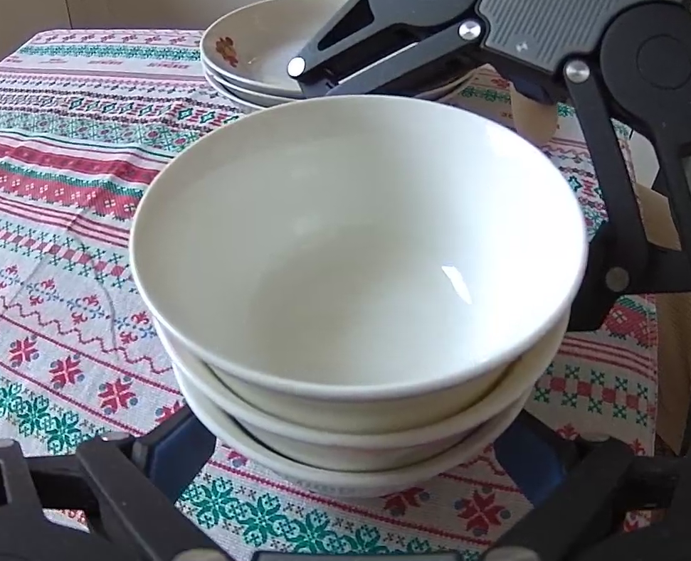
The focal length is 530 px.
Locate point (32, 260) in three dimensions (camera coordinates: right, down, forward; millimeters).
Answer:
(-161, -10, 238)

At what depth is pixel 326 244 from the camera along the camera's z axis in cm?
16.3

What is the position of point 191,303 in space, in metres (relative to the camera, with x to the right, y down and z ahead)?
(-0.038, 0.006, 0.128)

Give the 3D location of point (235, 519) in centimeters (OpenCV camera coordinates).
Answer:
(-3.7, 7.8, 15.9)

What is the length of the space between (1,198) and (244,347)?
9.54 inches

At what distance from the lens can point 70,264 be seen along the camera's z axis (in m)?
0.236

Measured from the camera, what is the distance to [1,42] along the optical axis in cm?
83.7

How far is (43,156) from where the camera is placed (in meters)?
0.306

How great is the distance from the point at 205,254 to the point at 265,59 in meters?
0.262

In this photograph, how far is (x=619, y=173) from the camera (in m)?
0.133

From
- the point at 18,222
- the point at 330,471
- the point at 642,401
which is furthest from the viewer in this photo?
the point at 18,222

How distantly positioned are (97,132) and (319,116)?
23.4 centimetres

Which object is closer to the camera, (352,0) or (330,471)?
(330,471)

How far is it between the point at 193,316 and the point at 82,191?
7.82 inches

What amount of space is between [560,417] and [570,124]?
224 millimetres

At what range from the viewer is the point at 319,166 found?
161 mm

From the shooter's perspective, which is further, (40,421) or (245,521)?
(40,421)

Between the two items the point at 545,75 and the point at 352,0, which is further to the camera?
the point at 352,0

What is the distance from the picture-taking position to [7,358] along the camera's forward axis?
0.650 ft

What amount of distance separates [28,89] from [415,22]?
379mm

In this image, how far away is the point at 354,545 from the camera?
0.154 metres

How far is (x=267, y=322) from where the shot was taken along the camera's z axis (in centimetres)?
14.5

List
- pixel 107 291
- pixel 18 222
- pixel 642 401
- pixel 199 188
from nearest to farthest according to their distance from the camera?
pixel 199 188 → pixel 642 401 → pixel 107 291 → pixel 18 222
